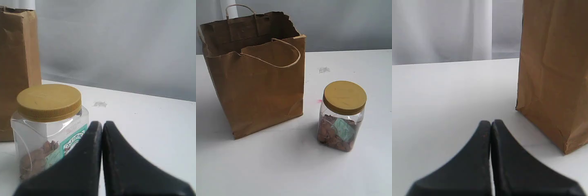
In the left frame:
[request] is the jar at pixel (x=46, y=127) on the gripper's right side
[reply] no
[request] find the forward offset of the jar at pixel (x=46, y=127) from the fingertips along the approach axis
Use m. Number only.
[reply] 0.139
